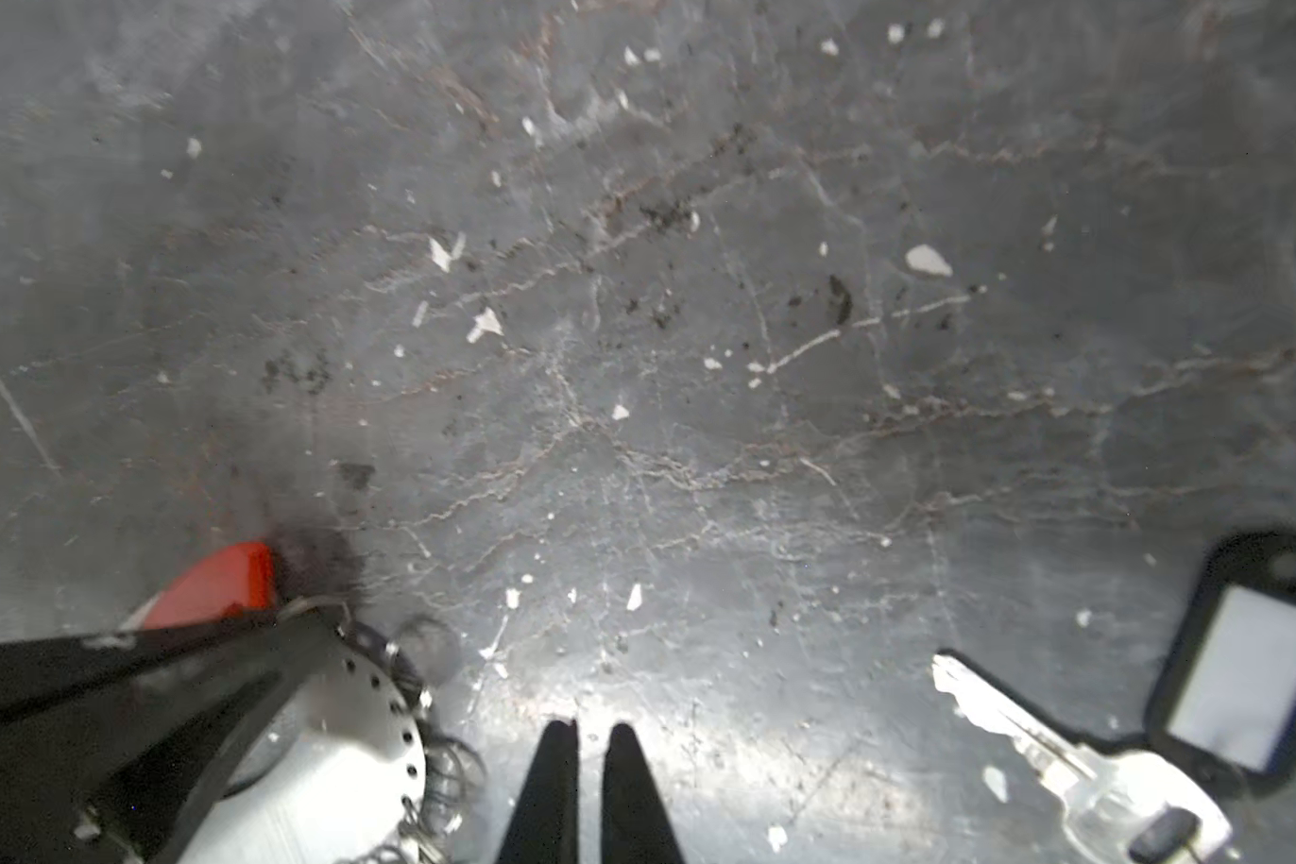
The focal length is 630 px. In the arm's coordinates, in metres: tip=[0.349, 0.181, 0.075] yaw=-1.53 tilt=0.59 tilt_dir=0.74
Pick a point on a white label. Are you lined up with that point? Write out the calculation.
White label: pixel (1253, 673)
Spot straight below the gripper: (694, 594)
Gap right in the picture ≈ 0.106 m
Gap up in the picture ≈ 0.000 m
Picture right, in the arm's axes = (cos(yaw), sin(yaw)) = (cos(-1.53), sin(-1.53)) = (0.041, -0.999)
Picture up, in the arm's axes = (-sin(yaw), cos(yaw)) = (0.999, 0.041)
Move = gap right × picture right + gap up × picture up = 0.106 × (0.041, -0.999) + 0.000 × (0.999, 0.041) = (0.004, -0.106) m
New position = tip + move = (0.349, 0.181) + (0.004, -0.106) = (0.353, 0.075) m
Length of the move = √(0.004² + (-0.106)²) = 0.106 m
Lined up (within 0.02 m)? 0.106 ≥ 0.02, so no
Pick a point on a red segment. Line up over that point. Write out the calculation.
Red segment: pixel (218, 582)
Spot straight below the gripper: (694, 594)
Gap right in the picture ≈ -0.154 m
Gap up in the picture ≈ -0.012 m
Picture right, in the arm's axes = (cos(yaw), sin(yaw)) = (cos(-1.53), sin(-1.53)) = (0.041, -0.999)
Picture up, in the arm's axes = (-sin(yaw), cos(yaw)) = (0.999, 0.041)
Move = gap right × picture right + gap up × picture up = -0.154 × (0.041, -0.999) + (-0.012) × (0.999, 0.041) = (-0.018, 0.153) m
New position = tip + move = (0.349, 0.181) + (-0.018, 0.153) = (0.331, 0.334) m
Length of the move = √((-0.018)² + 0.153²) = 0.154 m
Lined up to begin with (within 0.02 m)? 0.154 ≥ 0.02, so no
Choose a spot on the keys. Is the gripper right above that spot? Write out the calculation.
Keys: pixel (1097, 787)
Spot straight below the gripper: (694, 594)
Gap right in the picture ≈ 0.083 m
Gap up in the picture ≈ -0.026 m
Picture right, in the arm's axes = (cos(yaw), sin(yaw)) = (cos(-1.53), sin(-1.53)) = (0.041, -0.999)
Picture up, in the arm's axes = (-sin(yaw), cos(yaw)) = (0.999, 0.041)
Move = gap right × picture right + gap up × picture up = 0.083 × (0.041, -0.999) + (-0.026) × (0.999, 0.041) = (-0.023, -0.084) m
New position = tip + move = (0.349, 0.181) + (-0.023, -0.084) = (0.326, 0.097) m
Length of the move = √((-0.023)² + (-0.084)²) = 0.087 m
Lined up (within 0.02 m)? 0.087 ≥ 0.02, so no
